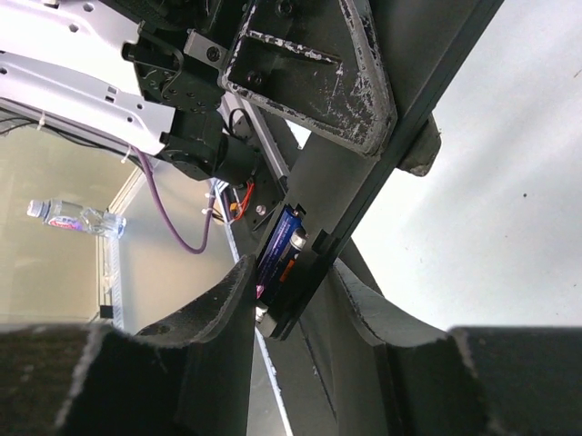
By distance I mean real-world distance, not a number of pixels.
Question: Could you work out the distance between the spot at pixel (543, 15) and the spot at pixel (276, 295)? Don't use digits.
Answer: Thirty-four centimetres.

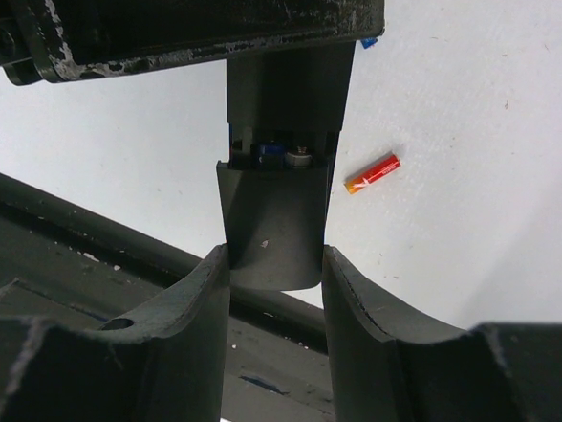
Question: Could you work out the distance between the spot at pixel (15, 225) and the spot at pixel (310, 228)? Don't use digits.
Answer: Thirty-one centimetres.

